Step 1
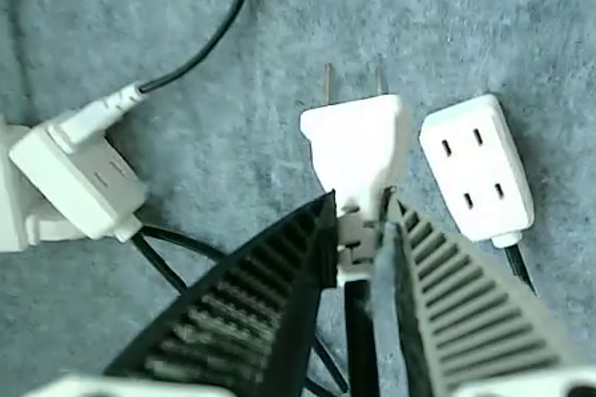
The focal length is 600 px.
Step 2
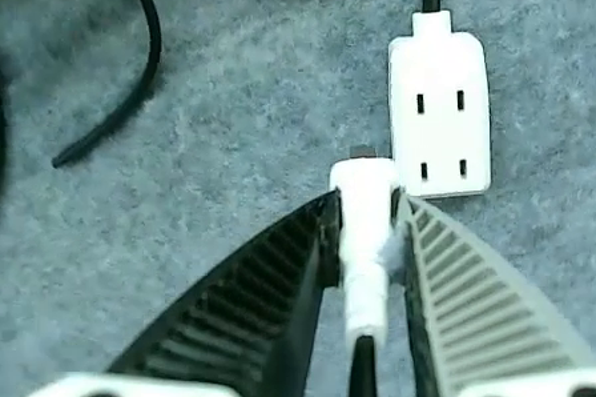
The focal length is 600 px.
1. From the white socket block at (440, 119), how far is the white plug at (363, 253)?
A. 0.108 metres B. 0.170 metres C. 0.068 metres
C
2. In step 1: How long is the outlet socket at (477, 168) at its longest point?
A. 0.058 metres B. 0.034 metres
A
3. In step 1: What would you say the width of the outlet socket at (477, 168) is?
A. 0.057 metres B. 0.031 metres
B
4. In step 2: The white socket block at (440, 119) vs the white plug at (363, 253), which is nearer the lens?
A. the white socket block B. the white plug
B
